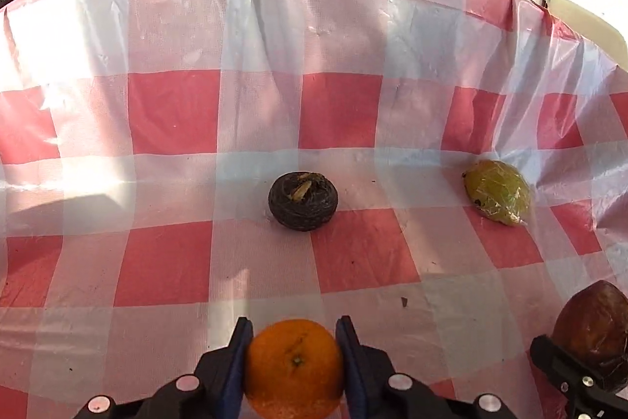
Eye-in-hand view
Would a block dropped immediately to the image-left of the green fruit at x=497, y=189 crowd the space between the green fruit at x=497, y=189 and the orange at x=292, y=359?
Answer:
yes
If a scanner swept across the photo starting from its left edge, which would it reach first, the green fruit at x=497, y=189 or the dark fruit at x=303, y=200?
Answer:
the dark fruit
Using a depth slice that isolates whichever of the orange at x=292, y=359 and the dark fruit at x=303, y=200 is nearer, would the slice contain the dark fruit at x=303, y=200?
Answer:
no
Suppose a camera move to centre the red-and-white checked plastic cloth at x=101, y=142 is too large. Which side of centre will the red-and-white checked plastic cloth at x=101, y=142 end up on, right or left?
Answer:
right
If a gradient fades the image to black at its bottom edge, which of the dark fruit at x=303, y=200 or the orange at x=292, y=359 would be dimmed more?
Answer:
the orange
